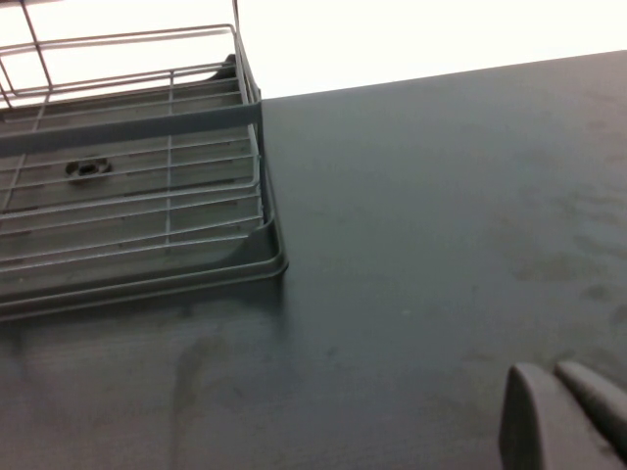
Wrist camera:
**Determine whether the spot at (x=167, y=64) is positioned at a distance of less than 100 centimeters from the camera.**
yes

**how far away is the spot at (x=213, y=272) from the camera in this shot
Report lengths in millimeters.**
406 millimeters

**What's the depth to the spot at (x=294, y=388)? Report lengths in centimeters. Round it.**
35 centimeters

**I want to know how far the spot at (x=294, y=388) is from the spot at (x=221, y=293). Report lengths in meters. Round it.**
0.09 meters

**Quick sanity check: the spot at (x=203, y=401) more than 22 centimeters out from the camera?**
yes

